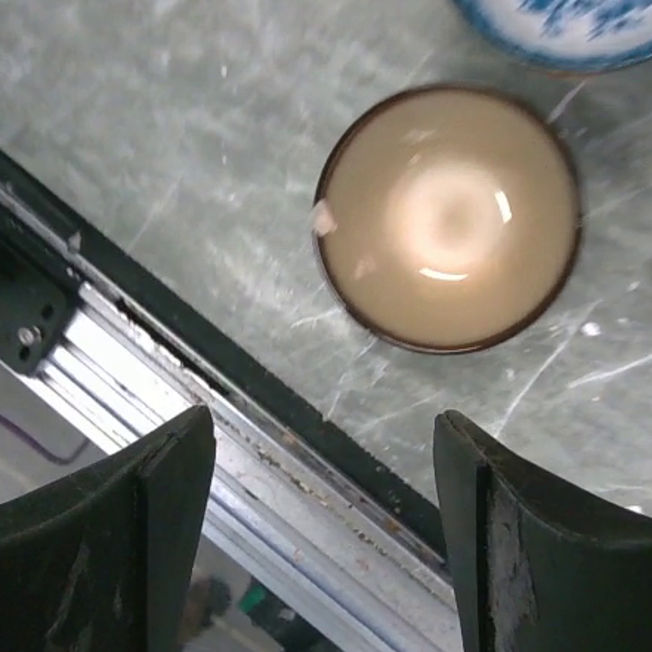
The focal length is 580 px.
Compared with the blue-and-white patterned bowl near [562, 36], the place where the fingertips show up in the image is lower.
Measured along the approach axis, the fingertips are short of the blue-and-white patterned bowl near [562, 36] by 166 millimeters.
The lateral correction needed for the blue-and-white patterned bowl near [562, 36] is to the right.
